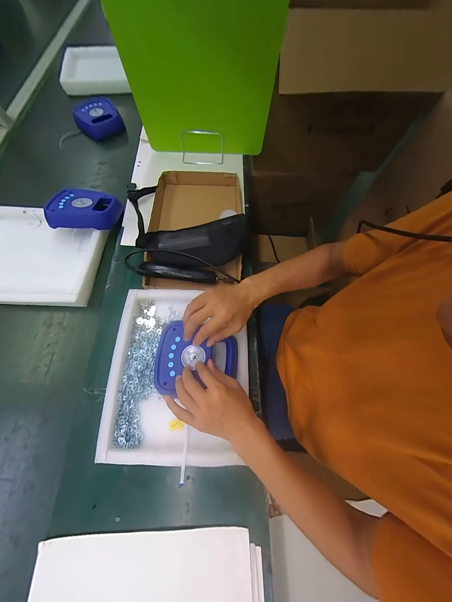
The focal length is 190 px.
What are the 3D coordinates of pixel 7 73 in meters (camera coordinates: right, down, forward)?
(-1.123, -1.167, 0.989)

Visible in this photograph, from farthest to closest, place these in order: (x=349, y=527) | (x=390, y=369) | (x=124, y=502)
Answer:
1. (x=124, y=502)
2. (x=349, y=527)
3. (x=390, y=369)

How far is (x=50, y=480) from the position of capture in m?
0.38

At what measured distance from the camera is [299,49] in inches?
15.72

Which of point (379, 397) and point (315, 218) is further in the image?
point (315, 218)

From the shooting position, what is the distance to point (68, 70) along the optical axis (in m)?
0.92

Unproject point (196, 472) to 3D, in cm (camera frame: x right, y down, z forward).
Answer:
(-6.0, 35.0, 39.2)

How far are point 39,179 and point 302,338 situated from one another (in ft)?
4.01

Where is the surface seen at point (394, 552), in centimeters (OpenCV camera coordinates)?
(19.6, 29.2, 22.4)

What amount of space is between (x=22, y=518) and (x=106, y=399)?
0.24 metres

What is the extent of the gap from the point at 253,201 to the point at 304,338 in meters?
1.03

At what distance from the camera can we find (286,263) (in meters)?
0.47

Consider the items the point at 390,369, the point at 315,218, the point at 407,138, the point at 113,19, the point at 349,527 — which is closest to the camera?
the point at 390,369

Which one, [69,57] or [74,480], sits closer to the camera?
[74,480]

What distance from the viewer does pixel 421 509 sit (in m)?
0.22

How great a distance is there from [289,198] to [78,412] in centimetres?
135.4

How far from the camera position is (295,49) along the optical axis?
0.40 m

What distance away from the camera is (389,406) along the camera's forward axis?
0.812ft

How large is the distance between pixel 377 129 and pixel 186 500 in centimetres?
145.6

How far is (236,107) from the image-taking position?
74.4cm

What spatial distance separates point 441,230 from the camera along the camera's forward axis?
237 mm

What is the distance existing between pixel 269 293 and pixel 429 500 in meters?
0.34

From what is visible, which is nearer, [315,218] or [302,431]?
[302,431]
